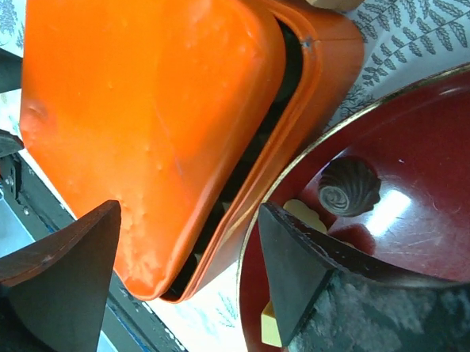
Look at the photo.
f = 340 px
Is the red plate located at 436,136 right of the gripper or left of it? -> right
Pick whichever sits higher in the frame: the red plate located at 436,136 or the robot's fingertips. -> the red plate located at 436,136
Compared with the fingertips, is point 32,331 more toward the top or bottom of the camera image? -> bottom
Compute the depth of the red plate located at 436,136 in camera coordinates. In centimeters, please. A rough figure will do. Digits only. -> 14
